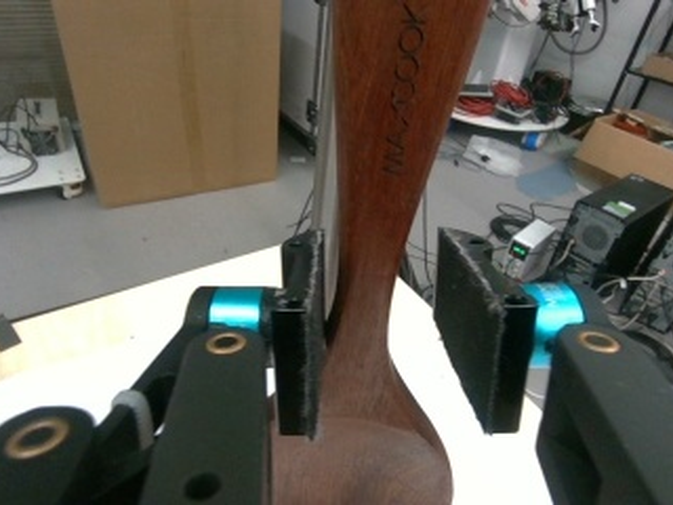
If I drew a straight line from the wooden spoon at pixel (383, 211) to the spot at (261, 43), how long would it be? 1.80 m
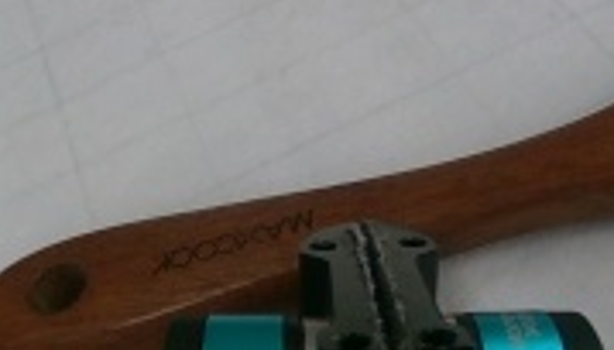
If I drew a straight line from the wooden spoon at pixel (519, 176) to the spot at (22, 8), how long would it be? 0.13 m
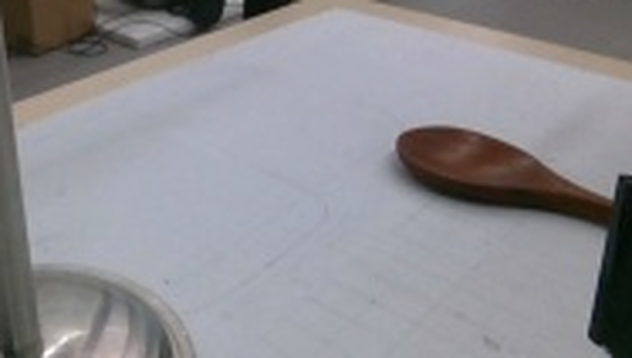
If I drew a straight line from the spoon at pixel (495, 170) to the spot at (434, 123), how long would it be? 0.09 m
